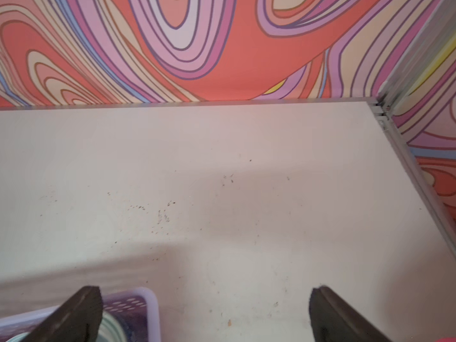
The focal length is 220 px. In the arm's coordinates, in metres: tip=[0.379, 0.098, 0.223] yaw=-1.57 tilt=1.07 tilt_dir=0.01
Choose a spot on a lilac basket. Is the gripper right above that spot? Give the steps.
Lilac basket: at (131, 306)
Going straight down, the gripper lands at: (214, 324)
Error right in the image ≈ -0.081 m
Error up in the image ≈ 0.011 m
Image right, in the arm's axes = (cos(yaw), sin(yaw)) = (cos(-1.57), sin(-1.57)) = (0.001, -1.000)
Image up, in the arm's axes = (-sin(yaw), cos(yaw)) = (1.000, 0.001)
Move = error right × image right + error up × image up = -0.081 × (0.001, -1.000) + 0.011 × (1.000, 0.001) = (0.011, 0.081) m
Goal = tip + move = (0.379, 0.098) + (0.011, 0.081) = (0.390, 0.179) m
Distance to move = √(0.011² + 0.081²) = 0.082 m
Lined up (within 0.02 m)? 0.082 ≥ 0.02, so no
